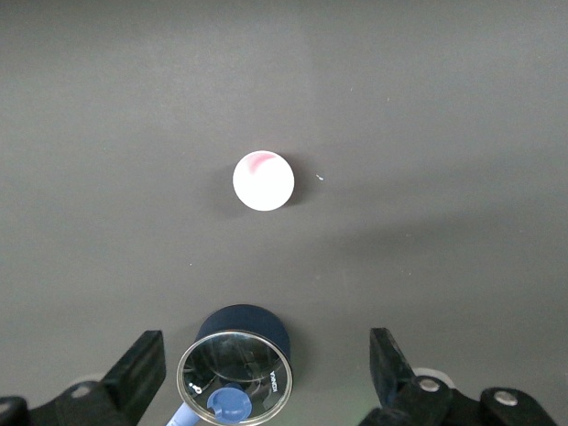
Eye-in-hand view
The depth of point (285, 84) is 48.9cm.
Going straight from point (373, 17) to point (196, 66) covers 24.4cm.
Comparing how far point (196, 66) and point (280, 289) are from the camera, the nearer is point (196, 66).
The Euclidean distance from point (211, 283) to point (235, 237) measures 8.9cm.
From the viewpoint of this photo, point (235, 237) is 55.0cm away.
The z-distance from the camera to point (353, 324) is 58.5cm.
